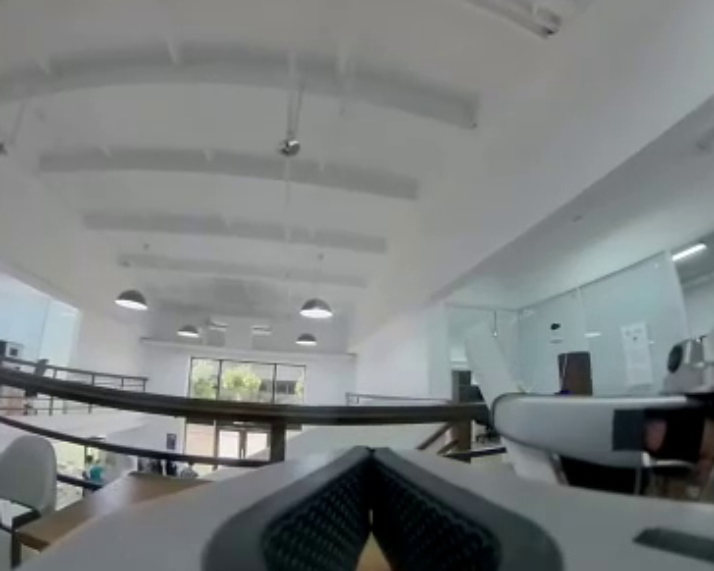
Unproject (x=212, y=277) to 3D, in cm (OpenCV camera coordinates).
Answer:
(-324.9, -20.4, 634.0)

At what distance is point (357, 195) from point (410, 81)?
1906 mm

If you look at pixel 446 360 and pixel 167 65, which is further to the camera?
pixel 446 360

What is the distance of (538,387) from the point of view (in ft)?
12.852

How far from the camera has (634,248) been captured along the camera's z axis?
2.567 metres

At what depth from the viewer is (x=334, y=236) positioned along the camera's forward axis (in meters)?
5.273

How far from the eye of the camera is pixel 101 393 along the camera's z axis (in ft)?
3.081

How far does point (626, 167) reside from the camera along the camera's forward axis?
4.317 ft

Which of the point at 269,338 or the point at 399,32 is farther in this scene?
the point at 269,338

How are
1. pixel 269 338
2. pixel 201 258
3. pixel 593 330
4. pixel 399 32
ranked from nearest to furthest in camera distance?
1. pixel 399 32
2. pixel 593 330
3. pixel 201 258
4. pixel 269 338

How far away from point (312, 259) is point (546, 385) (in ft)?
15.334

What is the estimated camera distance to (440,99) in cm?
265.7

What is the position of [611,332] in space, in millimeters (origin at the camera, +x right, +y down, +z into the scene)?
(3055, 523, 2882)

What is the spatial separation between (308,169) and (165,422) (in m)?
7.755

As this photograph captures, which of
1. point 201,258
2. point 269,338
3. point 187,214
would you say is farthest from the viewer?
point 269,338

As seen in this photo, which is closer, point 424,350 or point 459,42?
point 459,42

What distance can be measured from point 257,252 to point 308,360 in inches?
127.29

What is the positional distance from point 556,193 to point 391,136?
2025 millimetres

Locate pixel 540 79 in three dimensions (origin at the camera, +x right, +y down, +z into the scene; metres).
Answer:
(1.455, -1.686, 1.914)

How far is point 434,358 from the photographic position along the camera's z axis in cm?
402.7

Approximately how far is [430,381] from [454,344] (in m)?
0.761

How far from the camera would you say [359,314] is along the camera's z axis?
7.170 metres

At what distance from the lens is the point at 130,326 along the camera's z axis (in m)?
6.437
